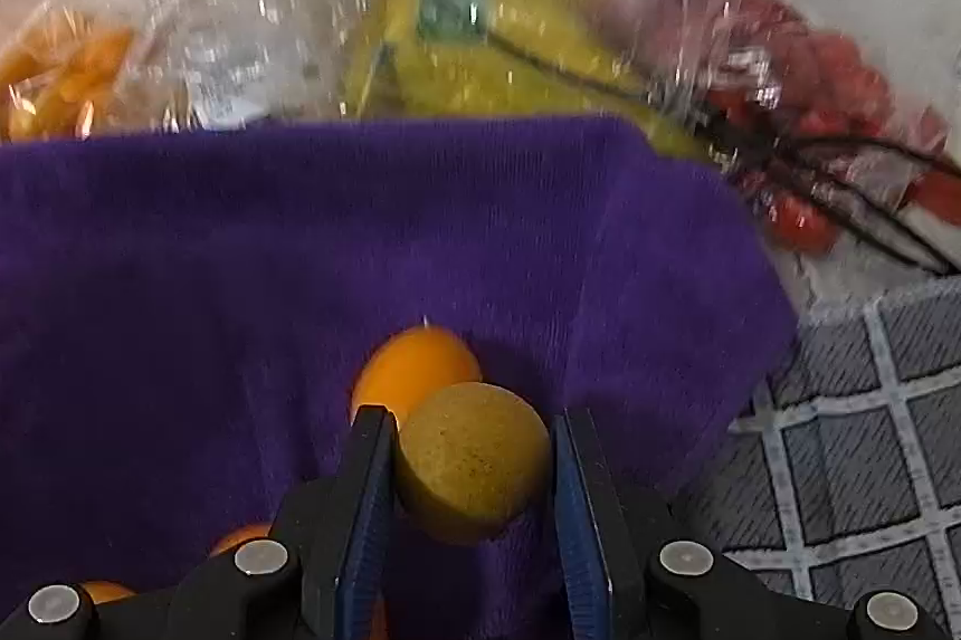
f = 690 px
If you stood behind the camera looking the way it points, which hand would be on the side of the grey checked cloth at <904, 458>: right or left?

right

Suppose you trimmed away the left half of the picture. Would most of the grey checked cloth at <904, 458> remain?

yes

